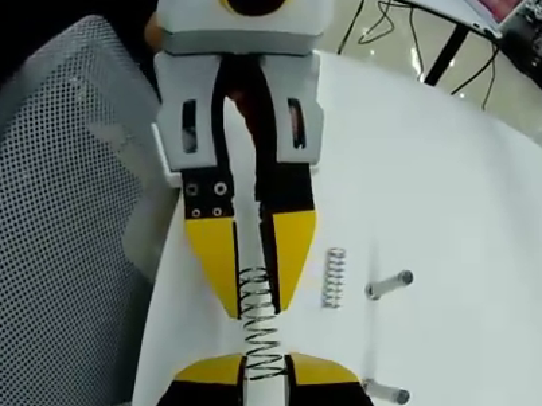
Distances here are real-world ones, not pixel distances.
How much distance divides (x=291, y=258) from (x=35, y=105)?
0.18 metres

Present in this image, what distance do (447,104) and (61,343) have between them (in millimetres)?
587

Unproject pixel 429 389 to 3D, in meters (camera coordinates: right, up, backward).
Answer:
(0.152, -0.167, -0.193)

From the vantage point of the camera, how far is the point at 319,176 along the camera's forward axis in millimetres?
287

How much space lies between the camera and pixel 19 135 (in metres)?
0.12

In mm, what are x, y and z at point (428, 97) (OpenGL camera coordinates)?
(259, 179, -396)

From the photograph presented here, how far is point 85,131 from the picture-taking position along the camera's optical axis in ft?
0.55

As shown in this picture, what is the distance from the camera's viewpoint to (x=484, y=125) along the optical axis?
39.8 centimetres

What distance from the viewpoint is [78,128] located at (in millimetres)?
162

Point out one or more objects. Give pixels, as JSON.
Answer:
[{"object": "thin coiled steel-wire spring", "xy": [258, 316]}]

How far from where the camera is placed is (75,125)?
0.16m

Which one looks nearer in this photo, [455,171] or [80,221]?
[80,221]

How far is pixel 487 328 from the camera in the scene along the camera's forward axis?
225 millimetres

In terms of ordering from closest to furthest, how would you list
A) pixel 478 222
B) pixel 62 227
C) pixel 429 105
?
pixel 62 227
pixel 478 222
pixel 429 105

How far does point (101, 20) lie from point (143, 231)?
0.18m

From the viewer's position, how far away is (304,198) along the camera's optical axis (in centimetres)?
13.1

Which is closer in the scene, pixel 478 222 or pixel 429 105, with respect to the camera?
pixel 478 222

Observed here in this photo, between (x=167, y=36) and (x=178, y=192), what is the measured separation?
0.637ft
